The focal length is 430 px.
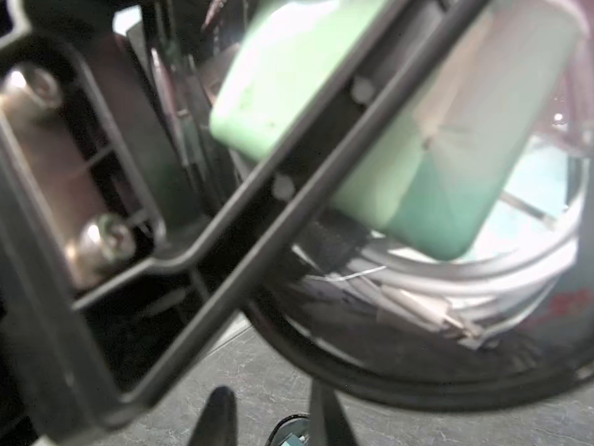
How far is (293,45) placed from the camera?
0.193ft

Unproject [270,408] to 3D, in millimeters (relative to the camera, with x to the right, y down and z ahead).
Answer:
(-41, 244, 632)

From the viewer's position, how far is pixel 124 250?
0.180 ft

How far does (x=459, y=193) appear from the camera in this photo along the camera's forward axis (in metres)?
0.06

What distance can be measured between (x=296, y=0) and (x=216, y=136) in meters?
0.02

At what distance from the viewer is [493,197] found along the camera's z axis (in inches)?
2.49

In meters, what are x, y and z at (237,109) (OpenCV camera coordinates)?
(-0.009, -0.016, 0.062)

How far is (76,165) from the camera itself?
0.06 m

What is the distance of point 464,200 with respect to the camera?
0.207 feet

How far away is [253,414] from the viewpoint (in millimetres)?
627

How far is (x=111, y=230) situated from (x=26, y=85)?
0.02 meters

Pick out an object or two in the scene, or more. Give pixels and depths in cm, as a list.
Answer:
- charger (298,59): 5.9 cm

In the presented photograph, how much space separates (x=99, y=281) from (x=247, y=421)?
616 mm

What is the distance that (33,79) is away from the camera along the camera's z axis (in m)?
0.05
